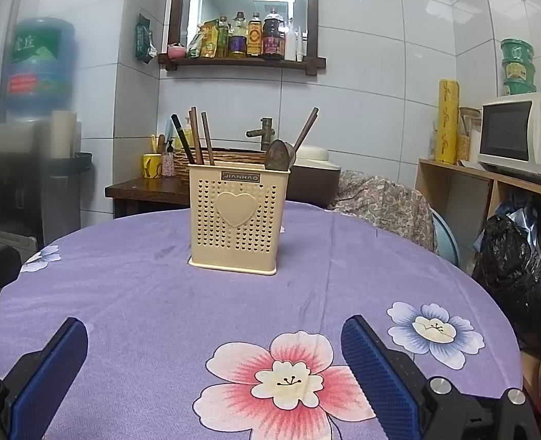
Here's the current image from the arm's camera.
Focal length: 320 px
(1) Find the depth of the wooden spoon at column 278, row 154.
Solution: 44 centimetres
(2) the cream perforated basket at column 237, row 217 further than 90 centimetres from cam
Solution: Nope
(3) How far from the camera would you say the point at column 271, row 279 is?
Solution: 46 centimetres
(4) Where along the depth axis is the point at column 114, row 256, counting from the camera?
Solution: 46 centimetres
